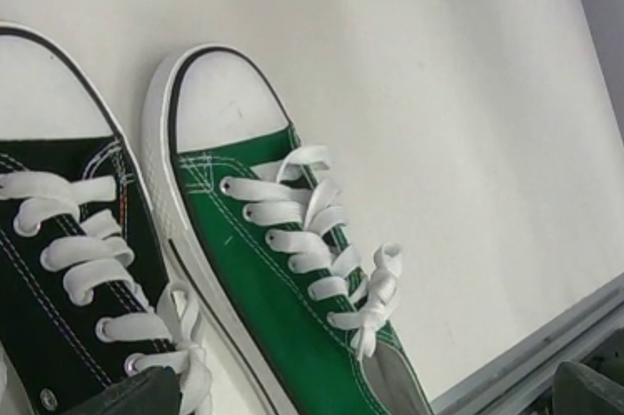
In this photo, which edge of the black shoe at pixel (29, 187) faces toward the green shoe at pixel (247, 217): left or right?
[A] right
[B] left
-> A
If the robot grabbed at the view's centre and missed the black shoe at pixel (29, 187), which way should the next attempt move, left or right?
[A] right
[B] left
-> B
